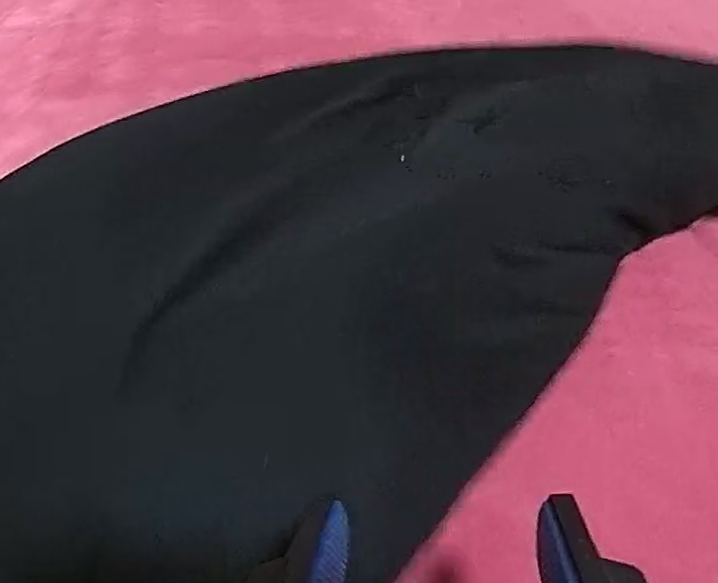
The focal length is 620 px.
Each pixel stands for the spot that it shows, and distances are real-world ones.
Query: Please determine how far apart pixel (454, 20) and pixel (39, 250) are. Answer in a sentence.
Result: Taking depth into account, pixel (454, 20) and pixel (39, 250) are 310 mm apart.
Query: Give me the direct distance from pixel (222, 352) to pixel (168, 506). Answer in a sentence.
Result: Measured in 3D, the distance from pixel (222, 352) to pixel (168, 506) is 50 mm.
Query: Find the real distance, not the image one, between pixel (617, 217) and pixel (30, 291). Answer in a sentence.
Result: The segment joining pixel (617, 217) and pixel (30, 291) has a length of 227 mm.
Query: Is pixel (168, 506) in excess of 300 mm from the lens? Reply YES or NO.
Result: NO
Query: quick q: pixel (30, 291) farther from cam than pixel (695, 377)? Reply YES or NO.
Result: NO
Query: Give me the range from the camera to pixel (222, 352). Answer in a sentence.
Result: The estimated depth of pixel (222, 352) from the camera is 172 mm.
Query: Estimate depth: pixel (454, 20). Answer in a sentence.
Result: The range from the camera to pixel (454, 20) is 388 mm.
